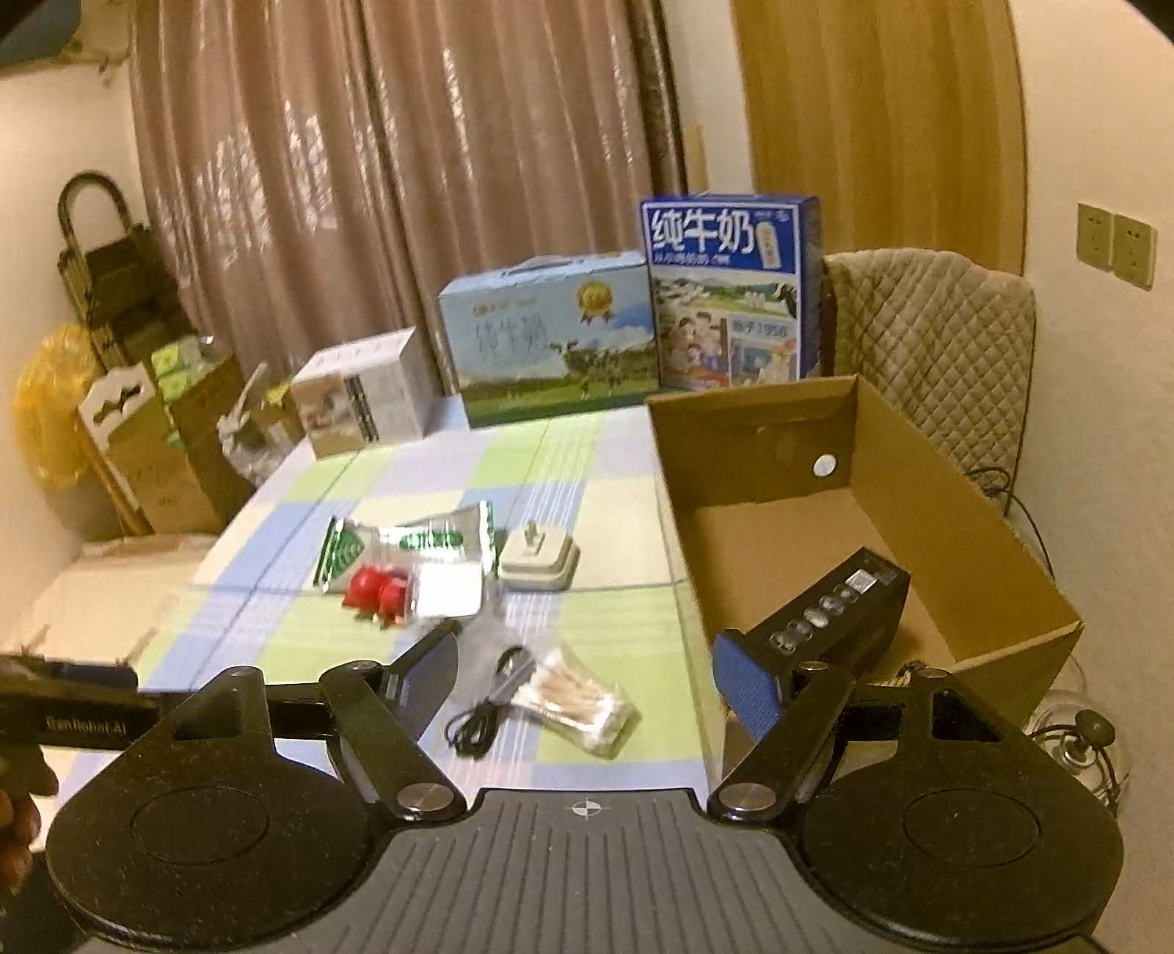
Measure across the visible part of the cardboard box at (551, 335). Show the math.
True size ≈ 27.1 cm
Opposite edges: (450, 350), (653, 321)
Size in the image = √((653 − 450)² + (350 − 321)²) = 205 px
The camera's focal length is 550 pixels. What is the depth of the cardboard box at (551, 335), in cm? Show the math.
Distance from the camera = focal length × true size / size in the image = 550 × 27.1 / 205 = 72.7 cm
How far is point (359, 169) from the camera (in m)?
1.300
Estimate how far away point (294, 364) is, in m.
1.639
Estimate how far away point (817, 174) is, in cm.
62.8
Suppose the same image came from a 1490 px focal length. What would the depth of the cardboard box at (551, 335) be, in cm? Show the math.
Distance from the camera = focal length × true size / size in the image = 1490 × 27.1 / 205 = 197.0 cm
